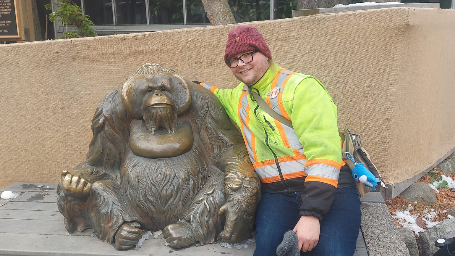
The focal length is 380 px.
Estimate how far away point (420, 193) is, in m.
3.461
